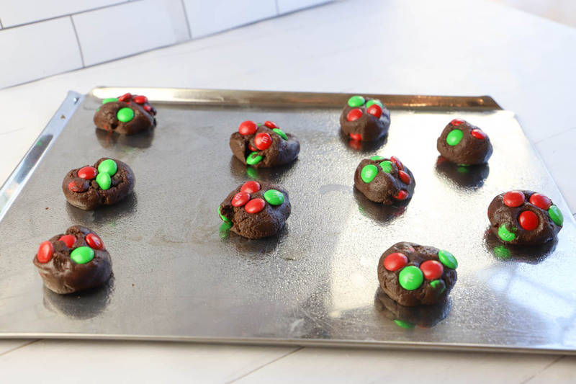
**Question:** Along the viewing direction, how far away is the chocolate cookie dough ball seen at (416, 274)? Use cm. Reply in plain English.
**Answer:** Depth: 47.9 centimeters.

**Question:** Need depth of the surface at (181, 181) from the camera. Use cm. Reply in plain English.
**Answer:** The surface at (181, 181) sits about 58.0 centimeters away.

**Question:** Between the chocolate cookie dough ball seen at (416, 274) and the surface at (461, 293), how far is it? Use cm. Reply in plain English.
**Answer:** My estimate is 3.4 centimeters.

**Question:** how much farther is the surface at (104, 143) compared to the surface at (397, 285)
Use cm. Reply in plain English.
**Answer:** 13.5 centimeters, approximately.

